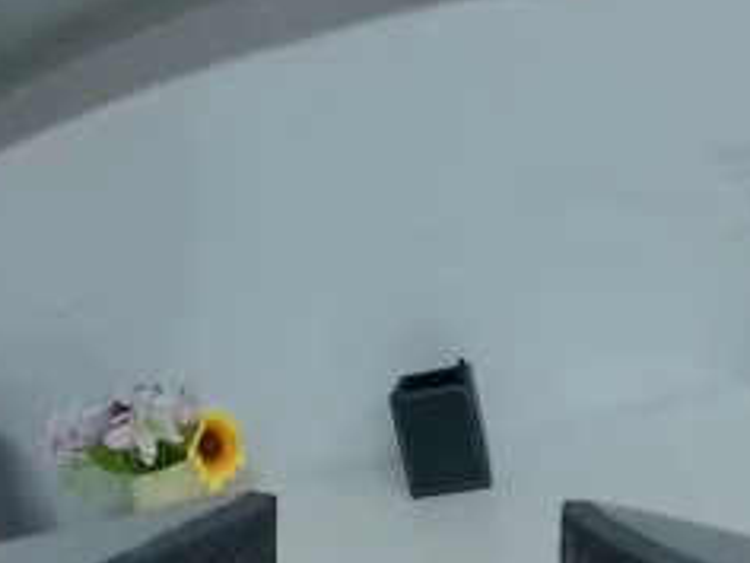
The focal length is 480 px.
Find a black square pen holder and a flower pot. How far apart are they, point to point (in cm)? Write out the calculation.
Black square pen holder: pixel (436, 418), depth ≈ 47.7 cm
Flower pot: pixel (176, 485), depth ≈ 49.0 cm
Offset in the image plane ≈ 31.2 cm
Depth offset = 49.0 - 47.7 = 1.3 cm
Distance = sqrt(offset in the image plane^2 + depth offset^2) = sqrt(31.2^2 + 1.3^2) = 31.2 cm
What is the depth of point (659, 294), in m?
0.563
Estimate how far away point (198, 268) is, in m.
0.607
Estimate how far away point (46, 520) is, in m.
0.641
